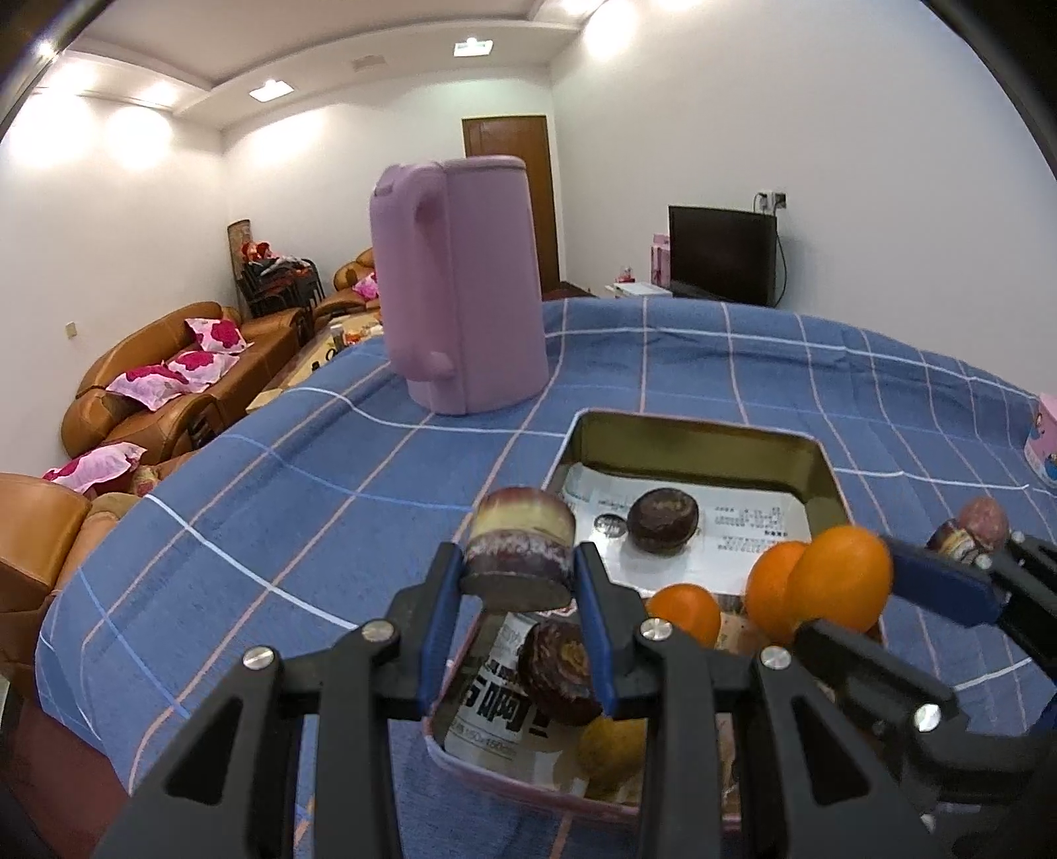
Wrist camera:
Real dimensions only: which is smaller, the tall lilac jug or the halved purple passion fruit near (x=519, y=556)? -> the halved purple passion fruit
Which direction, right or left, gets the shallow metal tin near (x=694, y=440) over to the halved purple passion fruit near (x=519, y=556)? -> left
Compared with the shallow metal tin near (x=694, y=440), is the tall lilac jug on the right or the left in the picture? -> left
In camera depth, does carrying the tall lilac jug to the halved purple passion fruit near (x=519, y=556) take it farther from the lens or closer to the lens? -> closer
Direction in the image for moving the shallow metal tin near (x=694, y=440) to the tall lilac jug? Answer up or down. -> up
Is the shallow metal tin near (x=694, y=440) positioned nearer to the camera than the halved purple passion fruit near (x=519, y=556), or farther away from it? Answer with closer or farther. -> farther
